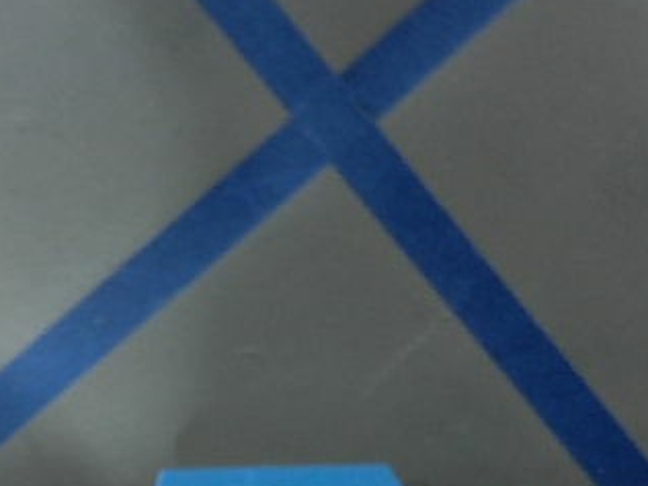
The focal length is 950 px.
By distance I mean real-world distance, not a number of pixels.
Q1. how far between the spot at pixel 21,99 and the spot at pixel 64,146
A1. My estimate is 1.1 centimeters.

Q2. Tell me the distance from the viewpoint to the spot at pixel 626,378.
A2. I'd estimate 16.6 centimeters.

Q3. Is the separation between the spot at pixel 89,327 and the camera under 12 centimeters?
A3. No

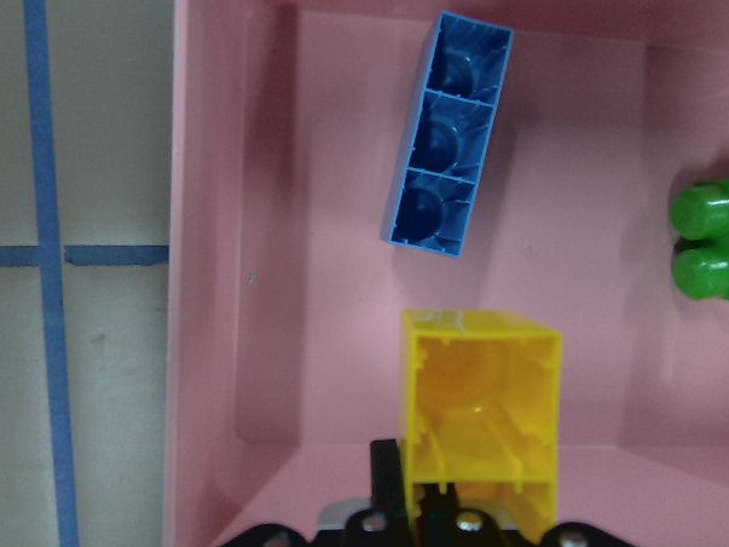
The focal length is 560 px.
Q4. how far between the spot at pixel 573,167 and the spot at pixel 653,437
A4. My estimate is 16.2 centimeters.

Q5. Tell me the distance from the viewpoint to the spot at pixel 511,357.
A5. I'd estimate 15.1 centimeters.

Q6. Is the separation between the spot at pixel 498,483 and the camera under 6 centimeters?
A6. No

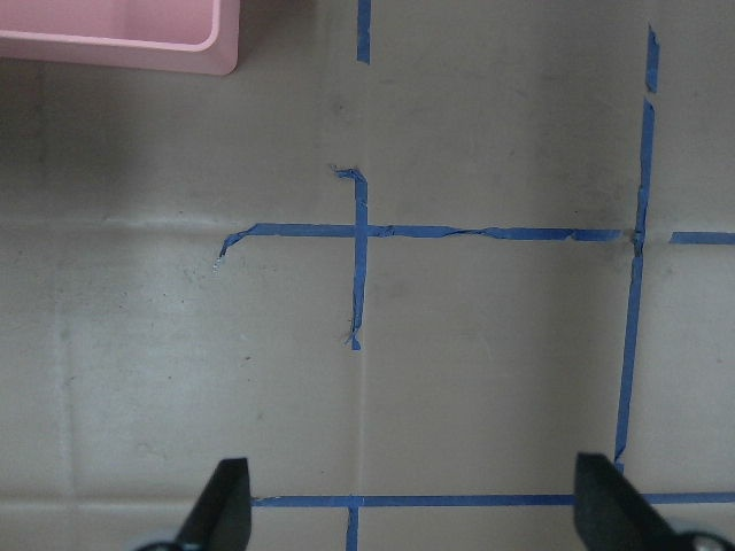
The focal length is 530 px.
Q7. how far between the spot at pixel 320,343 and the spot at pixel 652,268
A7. My estimate is 29.2 centimeters.

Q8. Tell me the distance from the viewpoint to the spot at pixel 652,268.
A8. I'd estimate 45.9 centimeters.

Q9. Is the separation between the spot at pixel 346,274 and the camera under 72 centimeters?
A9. Yes

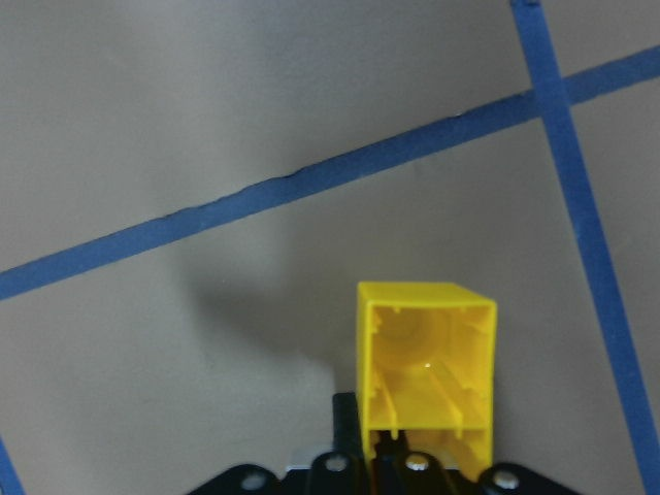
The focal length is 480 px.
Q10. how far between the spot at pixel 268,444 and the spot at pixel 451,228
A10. My estimate is 10.8 centimeters.

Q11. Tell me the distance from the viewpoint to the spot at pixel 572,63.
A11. I'd estimate 16.8 centimeters.

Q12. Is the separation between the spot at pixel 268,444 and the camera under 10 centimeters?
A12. No

